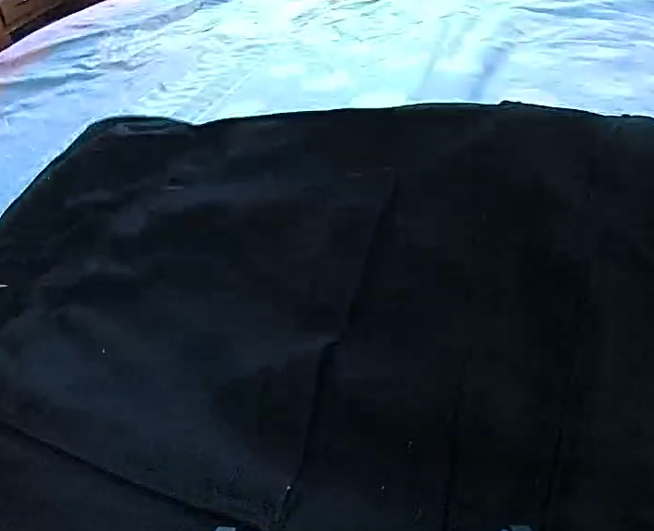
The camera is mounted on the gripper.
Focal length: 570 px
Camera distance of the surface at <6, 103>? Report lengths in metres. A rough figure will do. 0.56m
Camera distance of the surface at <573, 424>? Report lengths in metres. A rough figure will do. 0.11m
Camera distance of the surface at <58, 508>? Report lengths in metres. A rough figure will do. 0.13m
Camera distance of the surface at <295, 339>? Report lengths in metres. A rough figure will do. 0.15m
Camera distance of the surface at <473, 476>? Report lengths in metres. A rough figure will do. 0.11m
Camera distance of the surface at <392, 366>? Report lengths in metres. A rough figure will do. 0.13m
